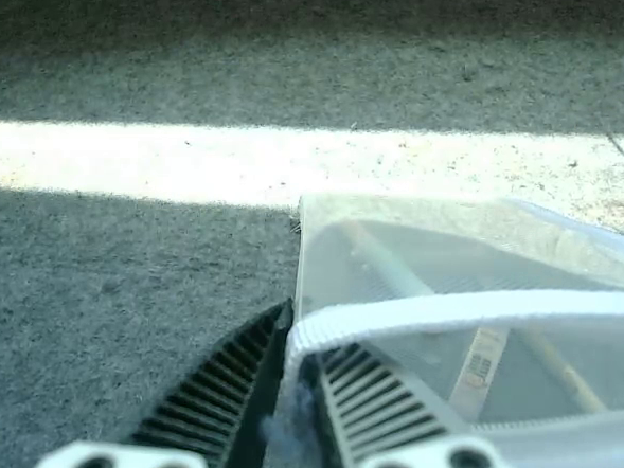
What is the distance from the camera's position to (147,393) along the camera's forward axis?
254mm

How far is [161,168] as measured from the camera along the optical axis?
0.316 meters

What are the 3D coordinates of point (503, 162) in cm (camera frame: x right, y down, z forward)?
(12.4, -4.6, 31.4)

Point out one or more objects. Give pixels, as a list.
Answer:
- pouch [445, 264]
- white band [434, 311]

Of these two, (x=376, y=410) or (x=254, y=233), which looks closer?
(x=376, y=410)

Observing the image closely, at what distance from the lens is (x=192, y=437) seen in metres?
0.087

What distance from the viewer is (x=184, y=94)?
343mm

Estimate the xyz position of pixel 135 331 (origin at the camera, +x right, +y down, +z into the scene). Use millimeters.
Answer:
(-100, 55, 269)

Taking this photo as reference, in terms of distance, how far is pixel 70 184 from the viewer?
0.312 meters

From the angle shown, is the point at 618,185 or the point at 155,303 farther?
the point at 618,185

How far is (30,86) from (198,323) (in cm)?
22.7

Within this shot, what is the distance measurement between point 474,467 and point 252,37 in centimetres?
35.3

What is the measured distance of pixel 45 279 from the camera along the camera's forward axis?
0.284m

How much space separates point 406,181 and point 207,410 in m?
0.241

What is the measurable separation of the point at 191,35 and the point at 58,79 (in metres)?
0.102

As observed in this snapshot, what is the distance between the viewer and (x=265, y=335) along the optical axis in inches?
4.84

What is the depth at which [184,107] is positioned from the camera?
339 mm

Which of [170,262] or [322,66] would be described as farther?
[322,66]
